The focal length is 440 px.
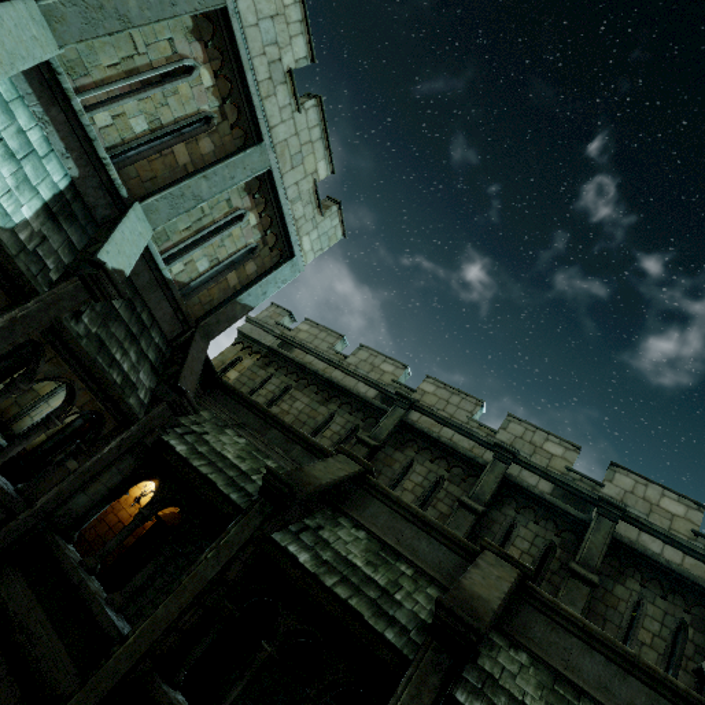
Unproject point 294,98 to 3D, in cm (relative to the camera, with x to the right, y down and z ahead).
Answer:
(-139, -615, 1047)

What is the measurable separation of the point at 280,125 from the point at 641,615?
45.8ft

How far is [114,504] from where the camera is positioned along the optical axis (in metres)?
13.5

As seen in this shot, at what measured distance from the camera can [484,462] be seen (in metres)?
12.6

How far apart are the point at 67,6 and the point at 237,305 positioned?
255 inches

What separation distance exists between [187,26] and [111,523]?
12.7m

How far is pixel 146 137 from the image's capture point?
848cm

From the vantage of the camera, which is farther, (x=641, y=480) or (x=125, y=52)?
(x=641, y=480)

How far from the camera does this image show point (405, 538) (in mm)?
8591

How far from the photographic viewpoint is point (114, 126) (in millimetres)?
8049

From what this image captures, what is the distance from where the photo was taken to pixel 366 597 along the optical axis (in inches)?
276

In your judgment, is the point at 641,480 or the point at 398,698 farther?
the point at 641,480

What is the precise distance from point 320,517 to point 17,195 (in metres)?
7.29

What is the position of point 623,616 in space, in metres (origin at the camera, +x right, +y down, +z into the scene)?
(6.07, 5.89, 9.82)

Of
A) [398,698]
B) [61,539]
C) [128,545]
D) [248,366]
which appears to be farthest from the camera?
[248,366]

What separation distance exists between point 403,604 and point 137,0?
430 inches

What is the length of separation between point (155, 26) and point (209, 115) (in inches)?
67.4

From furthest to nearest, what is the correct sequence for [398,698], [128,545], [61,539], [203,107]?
[128,545], [203,107], [61,539], [398,698]

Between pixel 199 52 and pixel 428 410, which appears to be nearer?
pixel 199 52

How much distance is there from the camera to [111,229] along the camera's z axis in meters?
8.22

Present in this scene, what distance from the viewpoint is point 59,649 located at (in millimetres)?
6889

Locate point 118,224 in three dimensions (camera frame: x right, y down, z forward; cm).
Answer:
(-422, -233, 799)

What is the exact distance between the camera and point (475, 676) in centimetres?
619
